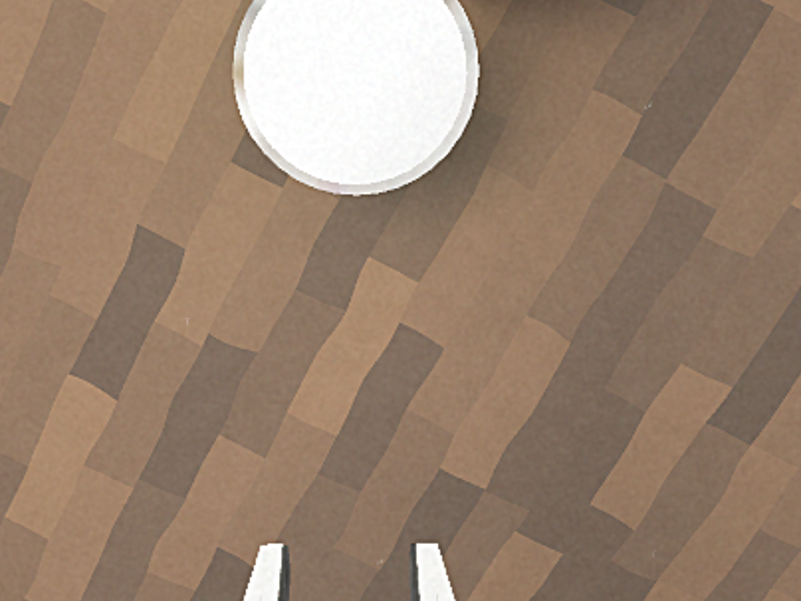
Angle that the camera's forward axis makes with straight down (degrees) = 17 deg
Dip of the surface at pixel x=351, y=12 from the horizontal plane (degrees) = 0 deg
